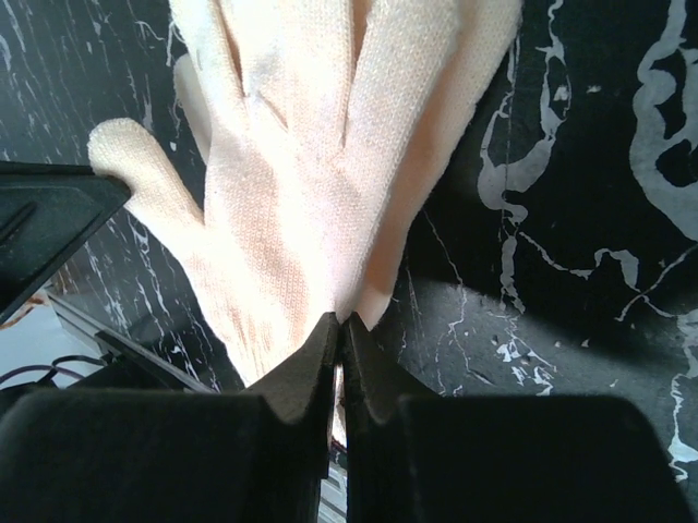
Tell me: the spot at <375, 360> or the spot at <454, 248>, which is nearer the camera?
Answer: The spot at <375, 360> is nearer the lens.
Looking at this photo, what's the depth of the spot at <506, 391> in meters?
Answer: I'd estimate 0.154 m.
Pick the nearer of the spot at <23, 364> and the spot at <625, 179>.
Answer: The spot at <625, 179>, I think.
